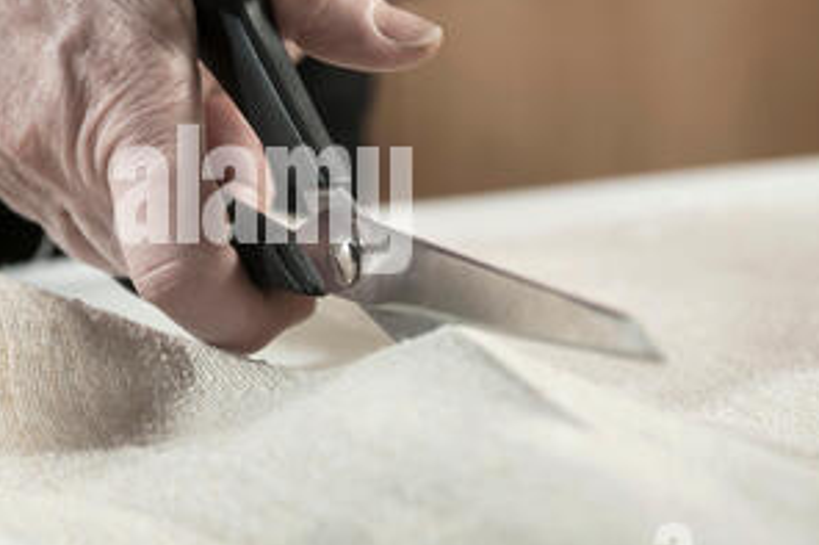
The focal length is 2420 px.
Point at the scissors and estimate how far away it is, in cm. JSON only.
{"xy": [333, 208], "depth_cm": 56.9}
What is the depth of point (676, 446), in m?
0.503
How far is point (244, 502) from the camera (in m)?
0.507
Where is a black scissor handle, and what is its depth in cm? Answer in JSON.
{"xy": [255, 70], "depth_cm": 58.2}
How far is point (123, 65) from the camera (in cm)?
58.9
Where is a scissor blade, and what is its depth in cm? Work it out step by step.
Location: (491, 302)
Edge pixels: (363, 278), (657, 349)
Size in pixels = sqrt((657 - 363)^2 + (349 - 278)^2) = 302 px
Physical size ≈ 6.8 cm
Depth = focal length * physical size / size in pixels = 2420 * 6.8 / 302 = 54.5 cm
